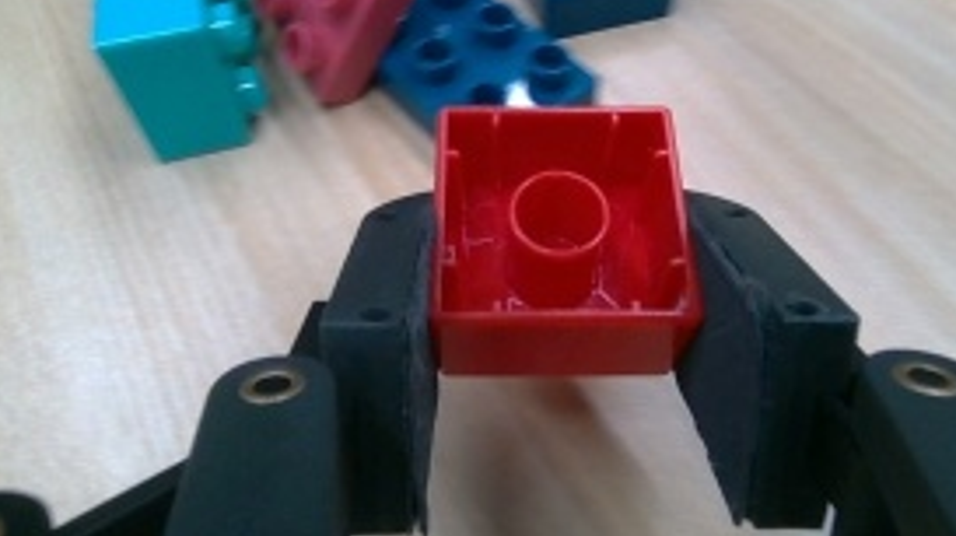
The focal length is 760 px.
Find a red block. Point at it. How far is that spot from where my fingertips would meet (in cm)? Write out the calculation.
Where the fingertips would meet: pixel (553, 244), depth ≈ 11.2 cm
Red block: pixel (562, 275), depth ≈ 9.1 cm
Ahead = object depth − fingertip depth = 9.1 − 11.2 = -2.1 cm
Right of the fingertips ≈ -0.1 cm
Down from the fingertips ≈ 0.2 cm
Distance = √(ahead² + right² + down²) = √((-2.1)² + (-0.1)² + 0.2²) = 2.1 cm
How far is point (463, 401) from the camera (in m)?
0.125
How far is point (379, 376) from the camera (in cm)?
7.0
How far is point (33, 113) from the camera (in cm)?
16.2
